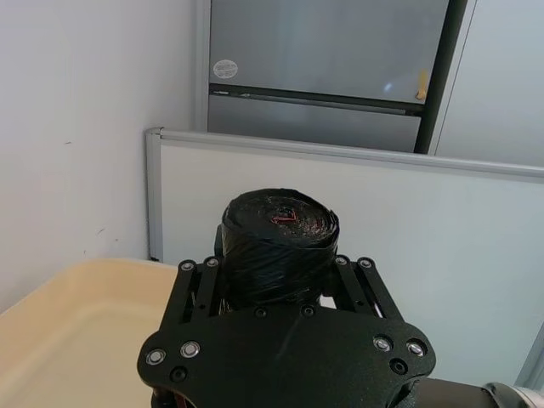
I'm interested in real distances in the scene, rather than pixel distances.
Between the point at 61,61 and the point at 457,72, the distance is 88.2 centimetres.
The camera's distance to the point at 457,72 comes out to 85.8 centimetres.
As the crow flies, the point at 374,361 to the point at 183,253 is 69.8 centimetres.
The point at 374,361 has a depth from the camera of 10.5 centimetres.
